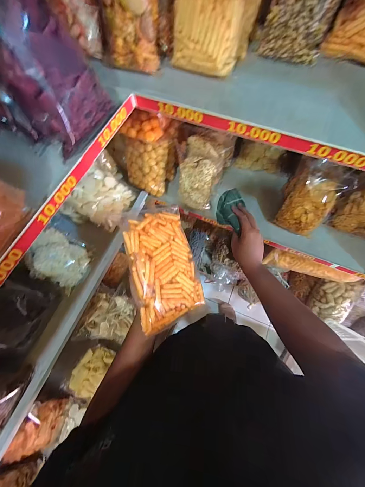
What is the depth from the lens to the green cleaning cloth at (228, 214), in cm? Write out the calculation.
Opposite edges: (232, 188), (239, 235)
Physical span parallel to the image plane ≈ 12.5 cm
Span in pixels = sqrt((239 - 232)^2 + (235 - 188)^2) = 48 px
Focal length ≈ 210 px
Distance from the camera = focal length * physical span / span in pixels = 210 * 12.5 / 48 = 54.7 cm
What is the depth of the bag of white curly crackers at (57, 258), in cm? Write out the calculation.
Opposite edges: (32, 244), (83, 277)
Physical span parallel to the image plane ≈ 17.3 cm
Span in pixels = sqrt((83 - 32)^2 + (277 - 244)^2) = 61 px
Distance from the camera = focal length * physical span / span in pixels = 210 * 17.3 / 61 = 59.6 cm
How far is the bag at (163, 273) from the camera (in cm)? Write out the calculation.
Opposite edges: (145, 213), (175, 322)
Physical span parallel to the image plane ≈ 24.0 cm
Span in pixels = sqrt((175 - 145)^2 + (322 - 213)^2) = 113 px
Distance from the camera = focal length * physical span / span in pixels = 210 * 24.0 / 113 = 44.6 cm
